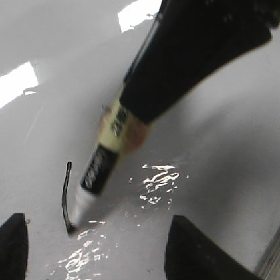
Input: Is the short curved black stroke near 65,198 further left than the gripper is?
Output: Yes
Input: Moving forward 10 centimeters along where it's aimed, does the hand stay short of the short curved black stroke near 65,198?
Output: No
